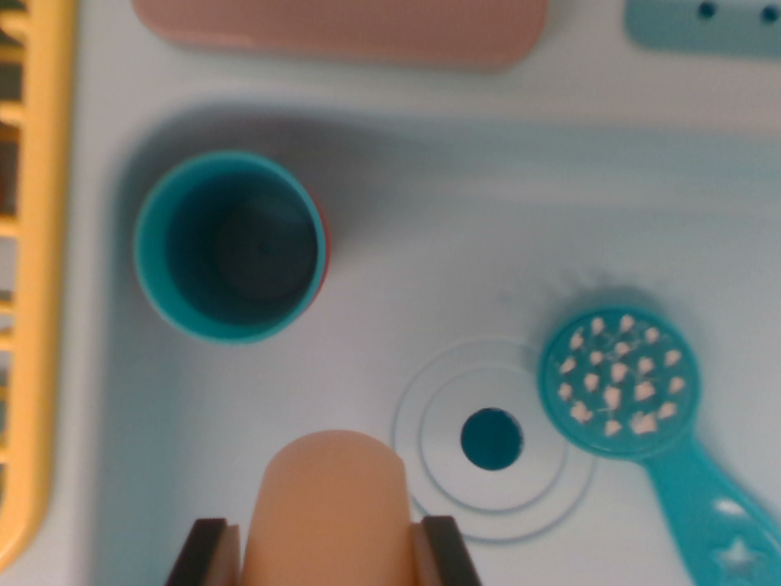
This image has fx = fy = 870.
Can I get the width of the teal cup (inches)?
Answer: About 1.6 in.
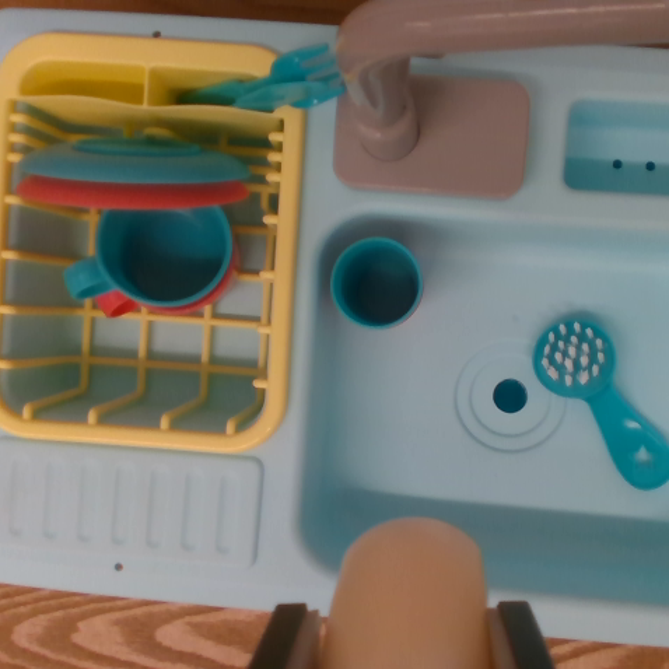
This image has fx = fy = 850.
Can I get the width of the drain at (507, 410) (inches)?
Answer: About 1.8 in.
